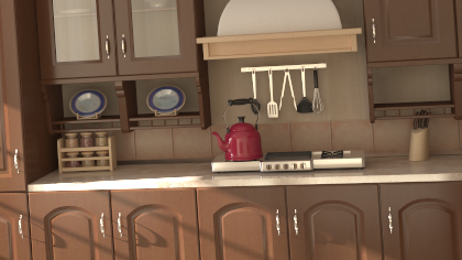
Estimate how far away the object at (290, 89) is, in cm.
490.1
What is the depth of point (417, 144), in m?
4.62
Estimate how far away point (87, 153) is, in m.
4.93
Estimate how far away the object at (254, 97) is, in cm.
493.7
